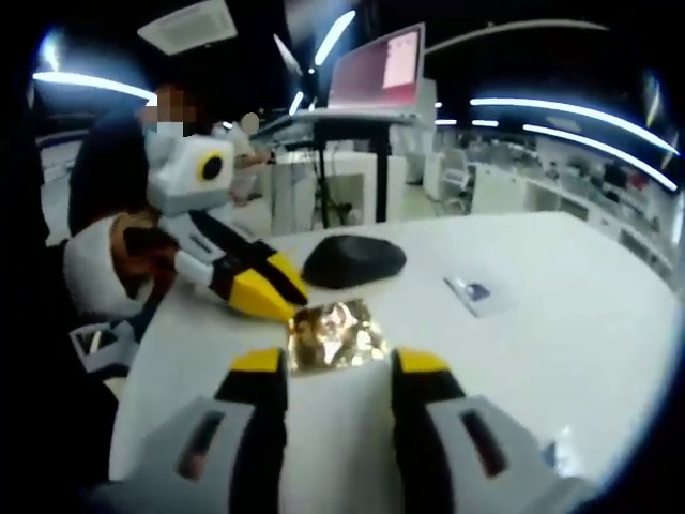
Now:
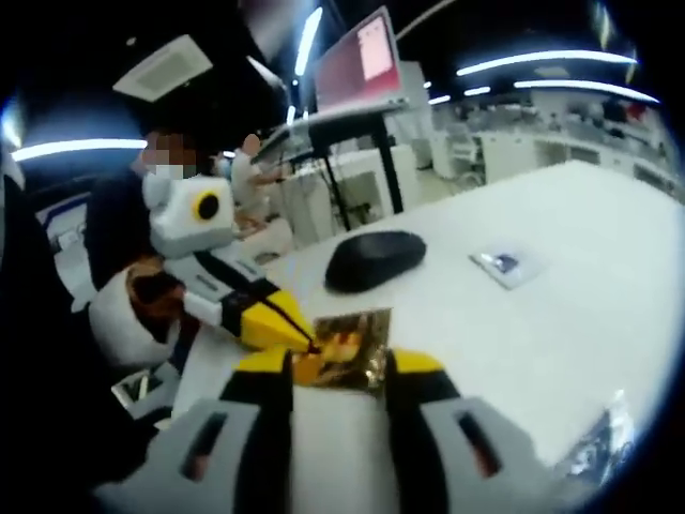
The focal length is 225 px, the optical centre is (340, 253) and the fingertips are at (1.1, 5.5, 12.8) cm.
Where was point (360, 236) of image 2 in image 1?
[344, 235]
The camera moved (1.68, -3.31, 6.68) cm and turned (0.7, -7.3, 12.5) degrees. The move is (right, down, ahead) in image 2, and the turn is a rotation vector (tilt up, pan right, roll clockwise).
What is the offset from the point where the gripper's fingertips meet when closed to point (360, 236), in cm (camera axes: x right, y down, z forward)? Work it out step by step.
Match in image 1: (344, 235)
Lens distortion: small
With the camera's turn undone = (344, 235) rotated by (-0.7, 7.3, -12.5) degrees = (369, 234)
Parallax in x = 369 - 360 = 9 px, too small to triangulate
Depth by eye ≈ 21.9 cm
Right of the camera = (x - centre x) × depth / focal length = (360 - 340) × 21.9 / 225 = 1.9 cm
Down from the camera = (y - centre y) × depth / focal length = (236 - 253) × 21.9 / 225 = -1.7 cm
From the fingertips = (right, down, depth) - fingertips = (1.9, -1.7, 21.9) - (1.1, 5.5, 12.8) = (0.8, -7.2, 9.1) cm
Between the fingers? no
